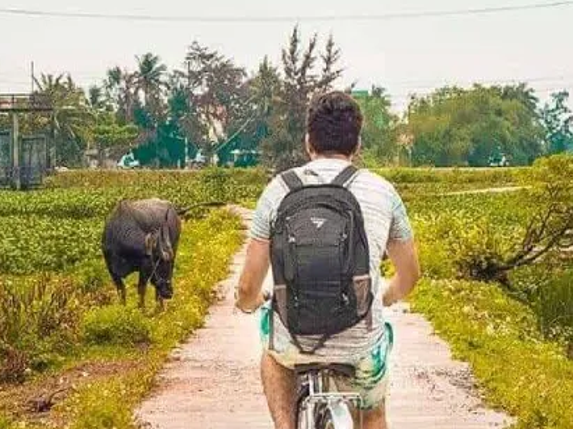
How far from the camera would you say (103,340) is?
1772 cm

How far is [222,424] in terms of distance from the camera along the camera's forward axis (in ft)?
39.8

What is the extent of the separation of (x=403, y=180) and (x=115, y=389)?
6081 centimetres

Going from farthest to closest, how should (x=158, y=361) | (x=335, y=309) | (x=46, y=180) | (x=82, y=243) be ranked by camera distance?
(x=46, y=180)
(x=82, y=243)
(x=158, y=361)
(x=335, y=309)

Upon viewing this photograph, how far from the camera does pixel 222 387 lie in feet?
46.4

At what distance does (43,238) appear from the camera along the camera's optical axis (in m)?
31.3

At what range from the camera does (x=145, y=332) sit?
17847 mm

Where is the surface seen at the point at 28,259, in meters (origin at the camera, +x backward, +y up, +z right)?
(-28.04, -0.70, -3.97)

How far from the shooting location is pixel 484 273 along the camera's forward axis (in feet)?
88.8

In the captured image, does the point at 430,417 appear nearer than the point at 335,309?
No

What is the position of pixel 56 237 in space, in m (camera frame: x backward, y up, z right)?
(-31.63, -0.40, -4.00)

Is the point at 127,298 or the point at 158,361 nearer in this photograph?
the point at 158,361

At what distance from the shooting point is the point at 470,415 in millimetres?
12478

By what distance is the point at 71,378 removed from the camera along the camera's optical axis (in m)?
15.1

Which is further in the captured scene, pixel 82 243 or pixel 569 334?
pixel 82 243

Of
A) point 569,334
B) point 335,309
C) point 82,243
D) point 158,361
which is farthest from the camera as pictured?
point 82,243

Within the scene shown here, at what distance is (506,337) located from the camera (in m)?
17.4

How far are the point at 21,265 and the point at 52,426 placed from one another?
637 inches

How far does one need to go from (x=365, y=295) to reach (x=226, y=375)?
27.8 ft

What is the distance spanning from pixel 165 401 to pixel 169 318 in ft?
18.5

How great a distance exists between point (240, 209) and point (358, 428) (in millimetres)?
45542

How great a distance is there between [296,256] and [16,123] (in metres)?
66.2

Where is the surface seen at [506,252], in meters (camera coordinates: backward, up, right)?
(-27.44, -0.58, 3.34)
